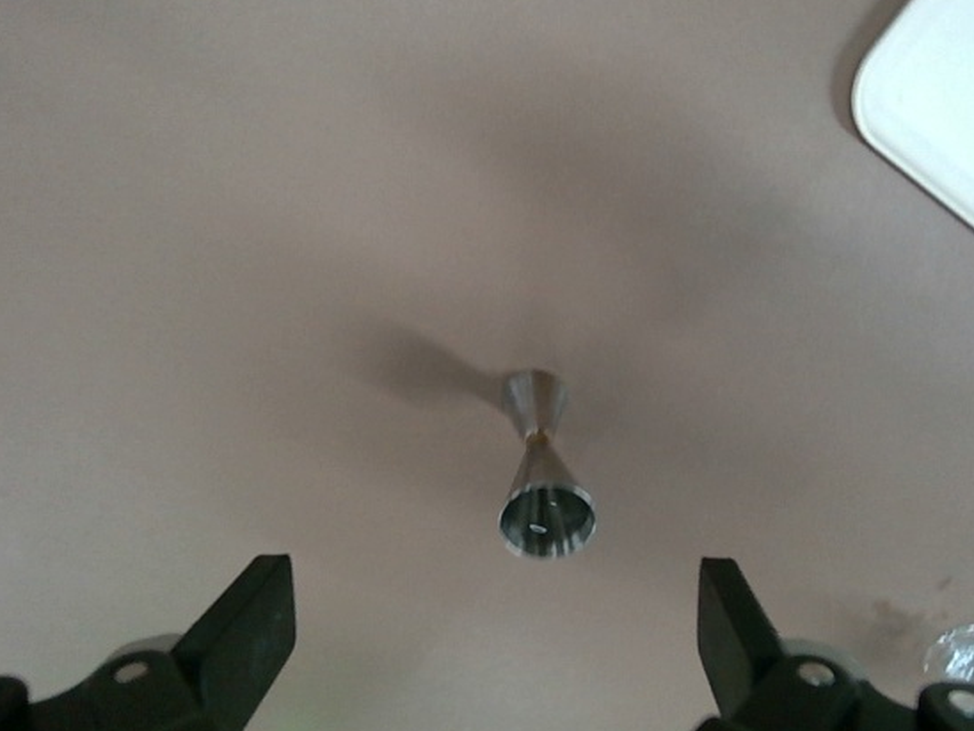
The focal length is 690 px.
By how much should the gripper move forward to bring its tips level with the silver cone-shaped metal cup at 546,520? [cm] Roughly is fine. About 17cm.
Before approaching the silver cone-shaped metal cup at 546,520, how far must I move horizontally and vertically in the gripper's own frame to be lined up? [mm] Right by 14mm; down by 43mm.
